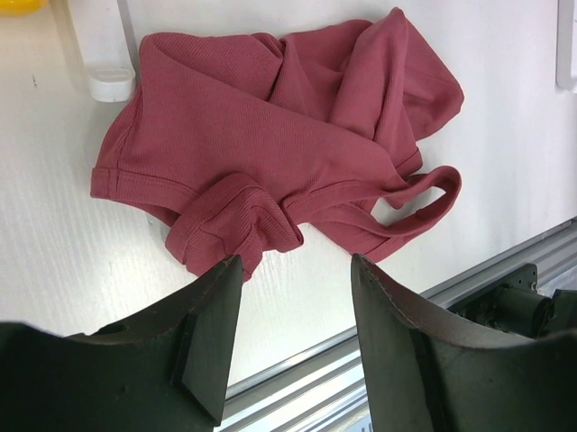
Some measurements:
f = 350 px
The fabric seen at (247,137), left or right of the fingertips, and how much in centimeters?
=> left: 3.5cm
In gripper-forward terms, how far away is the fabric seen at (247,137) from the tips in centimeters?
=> 12.4cm
